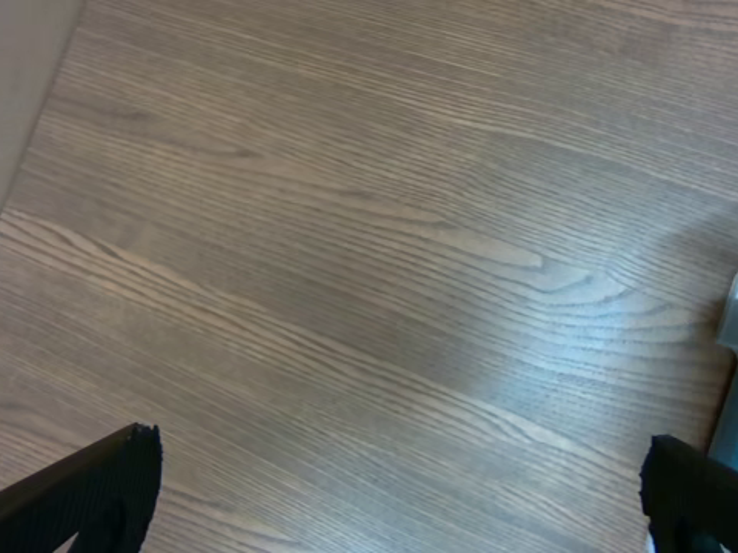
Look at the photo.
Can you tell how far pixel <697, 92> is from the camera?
Roughly 372 millimeters
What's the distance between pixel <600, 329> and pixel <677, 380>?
Roughly 67 millimeters
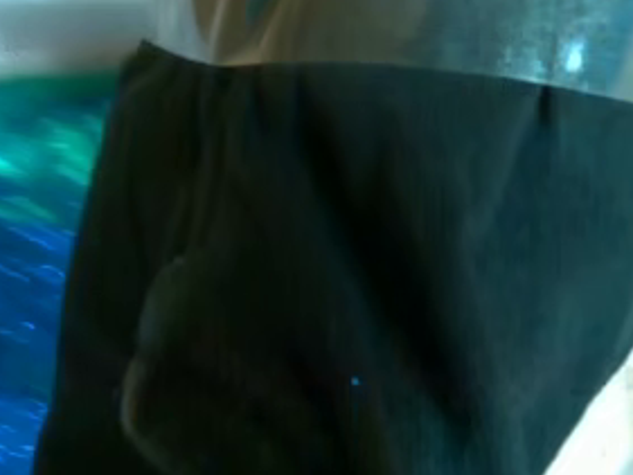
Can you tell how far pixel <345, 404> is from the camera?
Roughly 76 millimeters
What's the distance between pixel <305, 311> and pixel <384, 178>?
Roughly 17 millimeters
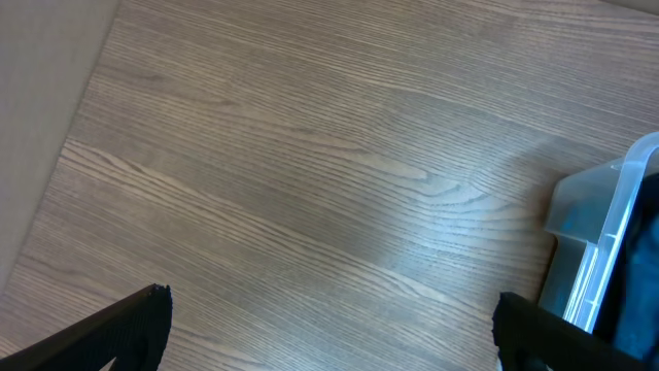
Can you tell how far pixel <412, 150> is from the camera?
Roughly 399 millimeters
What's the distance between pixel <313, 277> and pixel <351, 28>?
Roughly 314 millimeters
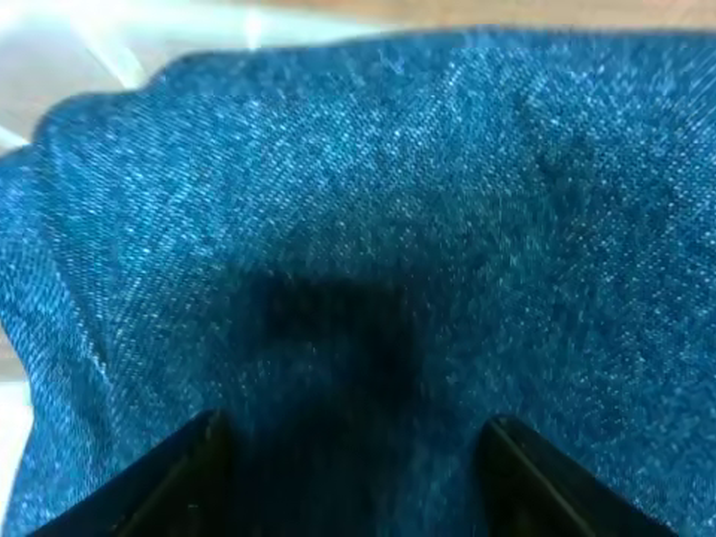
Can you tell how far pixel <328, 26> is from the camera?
Roughly 254 millimeters
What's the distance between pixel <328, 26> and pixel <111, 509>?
Roughly 251 millimeters
